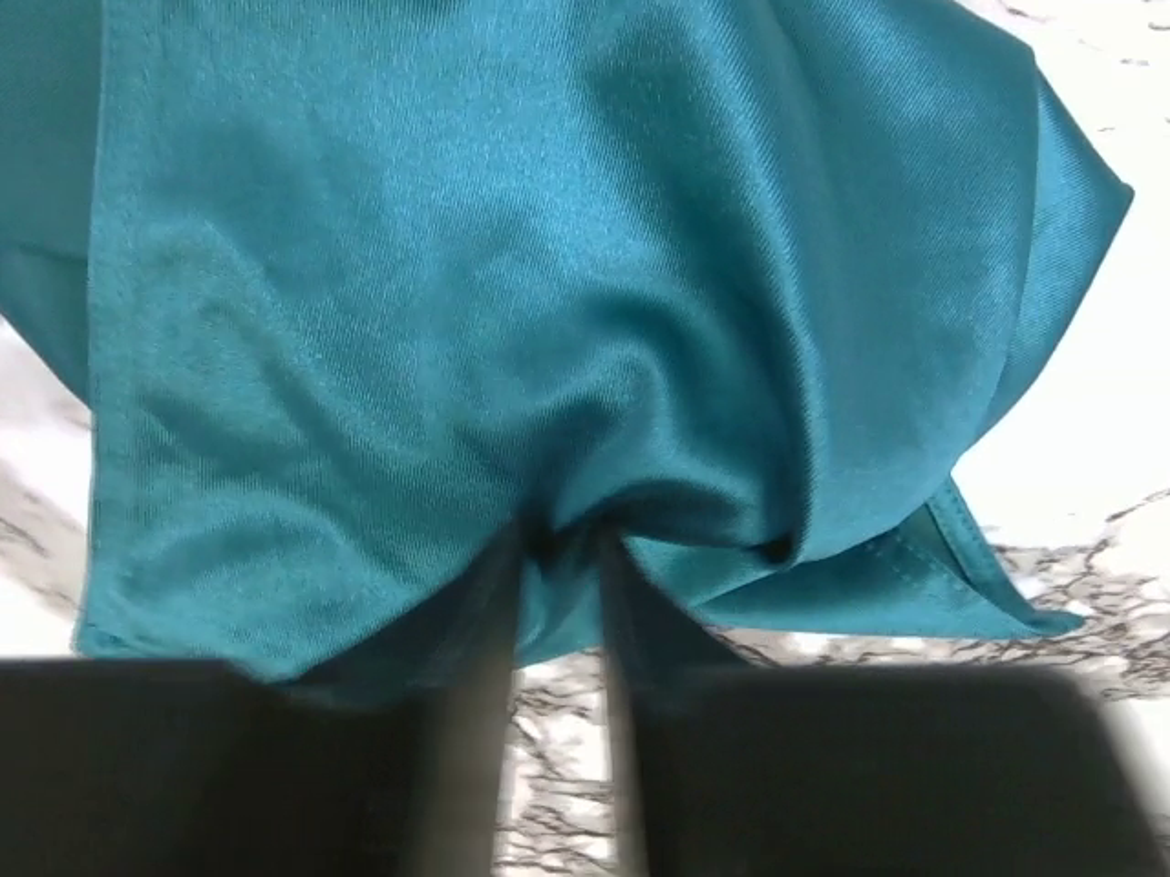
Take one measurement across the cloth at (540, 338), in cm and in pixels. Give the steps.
Real span ≈ 20.7 cm
Edge pixels: (30, 338), (1057, 338)
Span in the image = 1057 - 30 = 1027 px
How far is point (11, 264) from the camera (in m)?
0.139
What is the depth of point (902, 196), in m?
0.121
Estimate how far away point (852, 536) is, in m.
0.139
